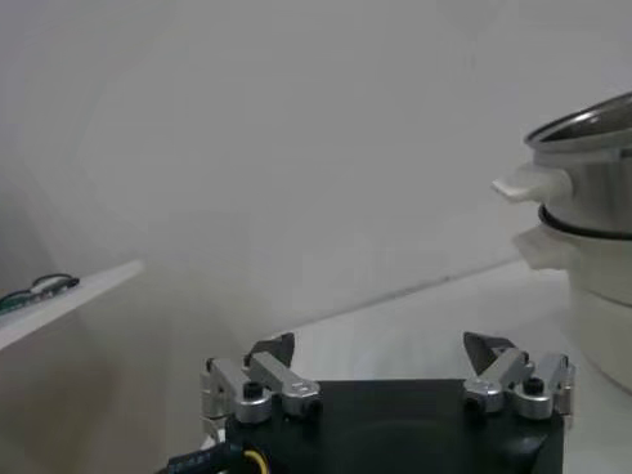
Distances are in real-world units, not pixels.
* **Euclidean distance the spot at pixel (617,350) to the spot at pixel (391,139):** 44 cm
* **the spot at pixel (328,361) depth value:** 58 cm
* **farther object (the spot at pixel (391,139) | the spot at pixel (1,405)):** the spot at pixel (1,405)
* **the spot at pixel (617,350) or the spot at pixel (206,344) farther away:** the spot at pixel (206,344)
